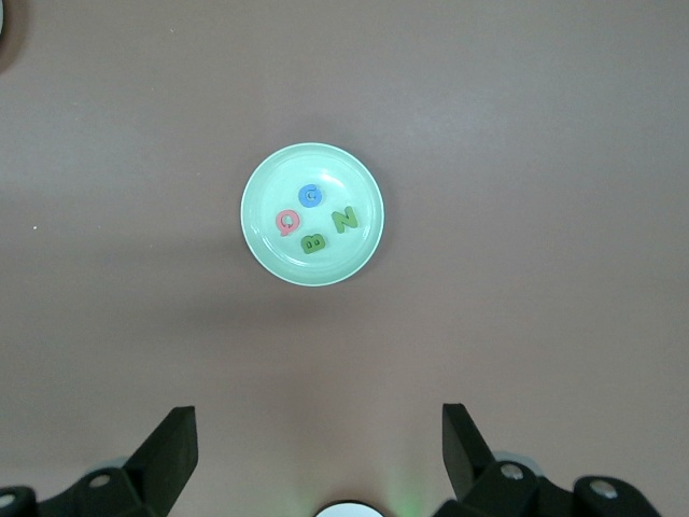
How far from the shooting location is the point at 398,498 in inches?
27.20

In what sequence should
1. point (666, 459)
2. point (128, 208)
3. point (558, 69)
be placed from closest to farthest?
point (558, 69), point (128, 208), point (666, 459)

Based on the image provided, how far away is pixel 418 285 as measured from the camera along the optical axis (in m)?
0.617

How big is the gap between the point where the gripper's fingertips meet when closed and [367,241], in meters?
0.438

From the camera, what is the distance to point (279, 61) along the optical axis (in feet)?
1.843

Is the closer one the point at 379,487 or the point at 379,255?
the point at 379,255

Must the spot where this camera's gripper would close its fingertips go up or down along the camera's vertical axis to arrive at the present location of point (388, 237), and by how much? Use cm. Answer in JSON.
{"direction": "up", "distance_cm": 9.3}

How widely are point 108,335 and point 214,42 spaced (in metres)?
0.467

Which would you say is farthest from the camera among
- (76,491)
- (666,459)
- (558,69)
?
(666,459)

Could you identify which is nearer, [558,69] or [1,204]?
[558,69]

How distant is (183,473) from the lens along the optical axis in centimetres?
13.7

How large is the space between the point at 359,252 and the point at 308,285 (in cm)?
8.6

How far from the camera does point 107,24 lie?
0.560m

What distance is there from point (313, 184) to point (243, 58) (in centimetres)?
19.3

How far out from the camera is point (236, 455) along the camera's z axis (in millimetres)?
686

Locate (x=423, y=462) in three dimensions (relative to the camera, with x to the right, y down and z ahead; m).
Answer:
(0.125, 0.330, 0.676)

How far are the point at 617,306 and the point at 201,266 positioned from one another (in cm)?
62.1

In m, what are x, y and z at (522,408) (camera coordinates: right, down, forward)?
(0.276, 0.233, 0.650)

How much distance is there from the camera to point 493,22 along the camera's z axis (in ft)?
1.779

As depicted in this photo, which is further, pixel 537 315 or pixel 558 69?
pixel 537 315

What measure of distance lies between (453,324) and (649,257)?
0.971 ft

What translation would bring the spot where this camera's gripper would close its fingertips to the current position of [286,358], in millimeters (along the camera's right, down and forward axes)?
(-82, 92, 484)

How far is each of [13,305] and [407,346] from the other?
0.618 meters

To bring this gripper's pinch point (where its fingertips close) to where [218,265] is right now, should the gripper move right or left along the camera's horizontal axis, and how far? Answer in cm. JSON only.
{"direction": "left", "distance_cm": 18.1}

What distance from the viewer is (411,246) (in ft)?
1.987

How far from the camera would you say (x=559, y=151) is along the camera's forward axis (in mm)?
571

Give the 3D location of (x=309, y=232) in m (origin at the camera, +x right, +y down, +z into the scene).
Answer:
(-0.054, -0.041, 0.602)
